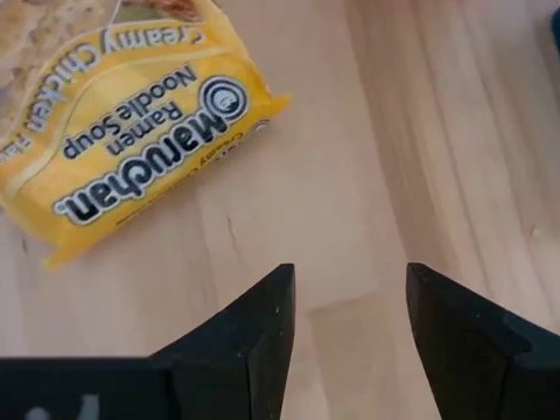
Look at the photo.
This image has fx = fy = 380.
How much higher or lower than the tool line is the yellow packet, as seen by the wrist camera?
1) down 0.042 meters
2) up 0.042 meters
2
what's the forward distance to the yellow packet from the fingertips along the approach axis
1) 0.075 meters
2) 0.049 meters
1
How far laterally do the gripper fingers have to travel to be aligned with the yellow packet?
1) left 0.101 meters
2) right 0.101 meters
1
